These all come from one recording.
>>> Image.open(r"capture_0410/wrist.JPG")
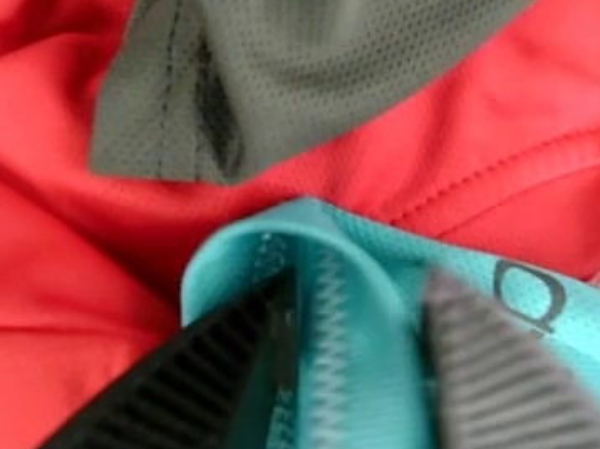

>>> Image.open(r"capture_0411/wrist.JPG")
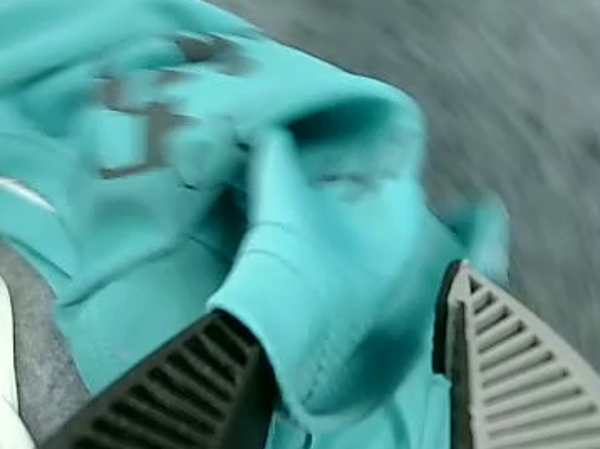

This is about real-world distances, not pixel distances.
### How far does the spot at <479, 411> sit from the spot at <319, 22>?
Roughly 19.8 cm in a straight line.

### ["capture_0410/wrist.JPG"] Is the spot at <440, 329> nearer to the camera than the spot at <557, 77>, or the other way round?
The spot at <440, 329>, I think.

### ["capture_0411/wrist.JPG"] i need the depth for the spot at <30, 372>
Close to 30.3 cm.

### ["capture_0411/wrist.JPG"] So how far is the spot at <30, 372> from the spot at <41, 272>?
Around 4.7 cm, point to point.

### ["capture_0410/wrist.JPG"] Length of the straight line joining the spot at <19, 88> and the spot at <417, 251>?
It comes to 7.8 cm.

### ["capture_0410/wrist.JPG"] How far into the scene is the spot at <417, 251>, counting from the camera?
Roughly 14.0 cm.

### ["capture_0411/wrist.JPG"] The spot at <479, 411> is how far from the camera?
Estimated at 9.5 cm.

